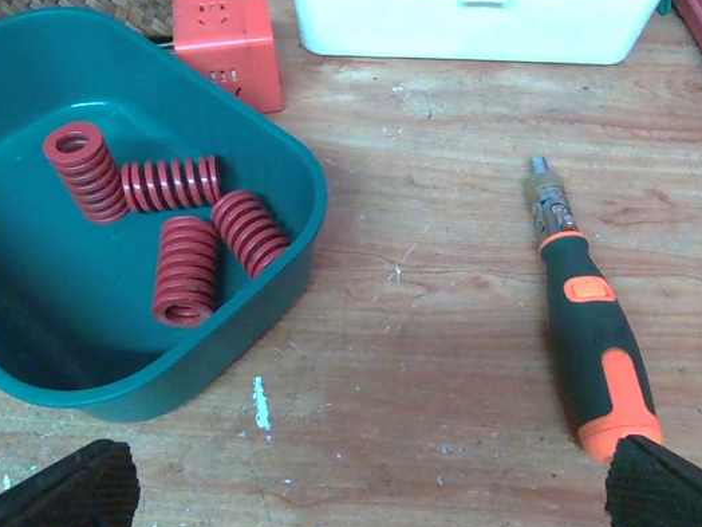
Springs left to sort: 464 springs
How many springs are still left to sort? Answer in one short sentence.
There are 464 springs left to sort.
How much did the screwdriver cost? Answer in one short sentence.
I can't tell the screwdriver's price from a photo.
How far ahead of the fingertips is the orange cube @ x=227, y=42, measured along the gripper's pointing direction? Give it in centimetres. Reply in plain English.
Still 26.7 cm.
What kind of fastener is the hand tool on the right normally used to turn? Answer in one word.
Screws
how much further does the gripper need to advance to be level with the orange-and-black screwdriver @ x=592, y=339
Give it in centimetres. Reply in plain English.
About 13.4 cm, forward only.
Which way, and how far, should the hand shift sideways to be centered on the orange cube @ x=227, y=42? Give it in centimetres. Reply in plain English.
8.9 cm left, approximately.
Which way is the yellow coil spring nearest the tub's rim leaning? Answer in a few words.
No spring is yellow; they're red.
